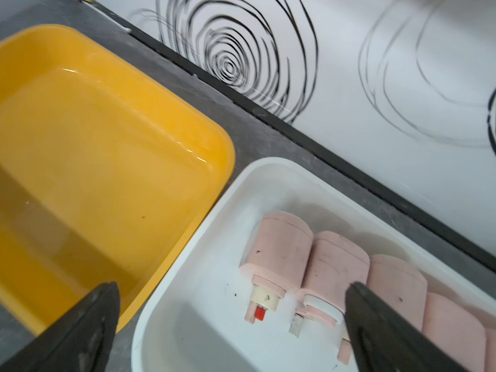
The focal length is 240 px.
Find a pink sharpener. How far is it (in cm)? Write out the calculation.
Location: (274, 265)
Endpoints: (247, 258), (301, 282)
Span in the image = sqrt((301 - 247)^2 + (282 - 258)^2) = 59 px
True span: about 5.2 cm
Depth = focal length * true span / span in the image = 240 * 5.2 / 59 = 21.2 cm
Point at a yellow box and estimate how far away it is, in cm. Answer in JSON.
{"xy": [65, 170], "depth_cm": 31.8}
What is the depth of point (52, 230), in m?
0.284
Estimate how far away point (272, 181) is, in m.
0.302
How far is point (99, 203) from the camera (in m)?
0.303
